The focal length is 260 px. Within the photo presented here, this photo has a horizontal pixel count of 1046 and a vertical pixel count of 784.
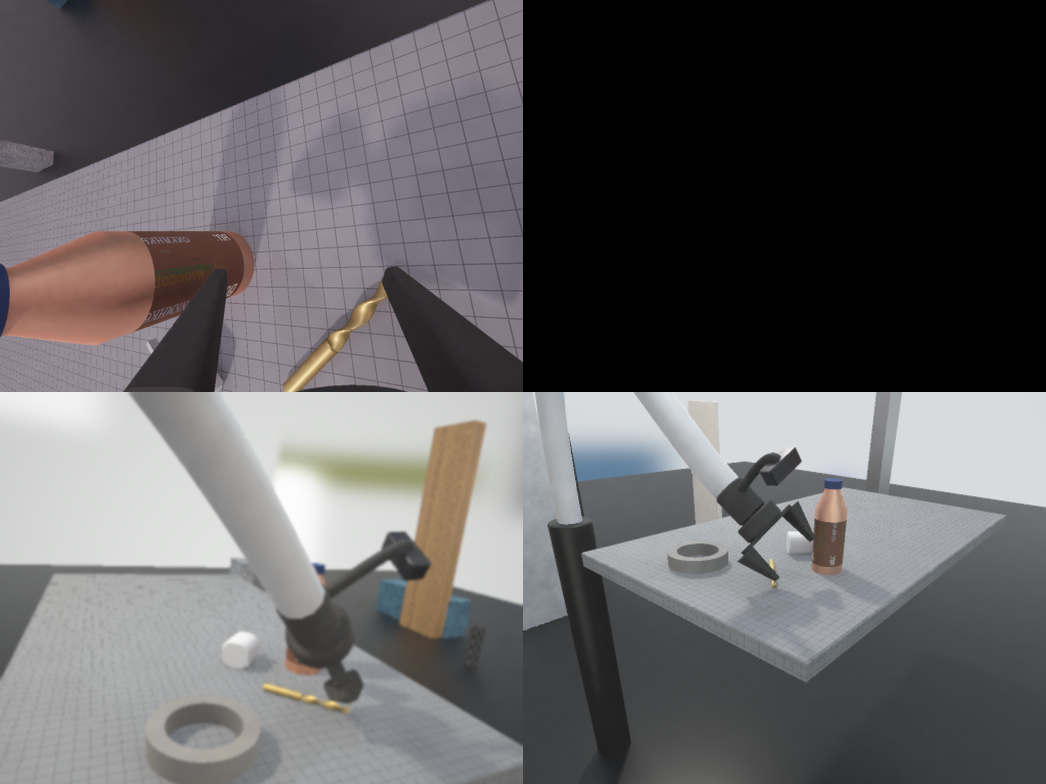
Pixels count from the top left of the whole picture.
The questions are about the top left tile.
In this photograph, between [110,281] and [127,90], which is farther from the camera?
[127,90]

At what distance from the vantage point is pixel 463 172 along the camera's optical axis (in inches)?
5.82

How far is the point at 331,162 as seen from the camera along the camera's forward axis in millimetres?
188

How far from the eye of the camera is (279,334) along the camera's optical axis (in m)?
0.193

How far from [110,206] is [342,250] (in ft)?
0.971

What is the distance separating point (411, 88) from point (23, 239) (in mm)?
620

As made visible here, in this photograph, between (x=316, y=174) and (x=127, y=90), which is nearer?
(x=316, y=174)

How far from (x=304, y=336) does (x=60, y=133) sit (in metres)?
2.450

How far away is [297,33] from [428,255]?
105.8 centimetres

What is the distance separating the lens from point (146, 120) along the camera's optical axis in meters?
1.412

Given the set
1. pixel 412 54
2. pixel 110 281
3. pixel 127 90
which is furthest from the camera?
pixel 127 90

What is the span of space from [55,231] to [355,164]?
0.451m

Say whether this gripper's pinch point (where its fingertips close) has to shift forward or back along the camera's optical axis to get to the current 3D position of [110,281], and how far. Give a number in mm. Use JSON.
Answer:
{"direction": "back", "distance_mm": 31}

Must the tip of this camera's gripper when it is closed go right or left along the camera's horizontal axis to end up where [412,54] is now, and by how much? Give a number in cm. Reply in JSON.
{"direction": "right", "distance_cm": 7.5}

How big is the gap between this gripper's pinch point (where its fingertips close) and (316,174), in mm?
80

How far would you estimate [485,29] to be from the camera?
15.1cm

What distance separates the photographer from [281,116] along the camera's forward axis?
215 mm

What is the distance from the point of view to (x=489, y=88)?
5.77 inches

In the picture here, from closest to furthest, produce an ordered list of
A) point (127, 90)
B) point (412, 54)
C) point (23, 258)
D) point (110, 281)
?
point (110, 281) → point (412, 54) → point (23, 258) → point (127, 90)

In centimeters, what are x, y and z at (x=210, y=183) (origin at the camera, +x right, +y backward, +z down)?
(-4.9, -24.7, -1.2)

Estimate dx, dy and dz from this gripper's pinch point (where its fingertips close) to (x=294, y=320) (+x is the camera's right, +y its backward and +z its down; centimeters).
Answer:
(-0.1, -4.4, 4.6)

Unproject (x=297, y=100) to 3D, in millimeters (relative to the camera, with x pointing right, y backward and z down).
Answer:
(29, -209, -79)

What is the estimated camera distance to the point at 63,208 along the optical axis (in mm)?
394

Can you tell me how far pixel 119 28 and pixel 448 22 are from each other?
6.911 feet

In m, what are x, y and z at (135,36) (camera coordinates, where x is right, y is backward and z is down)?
(-0.779, -1.577, -0.985)

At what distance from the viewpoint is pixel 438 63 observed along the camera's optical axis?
161 millimetres
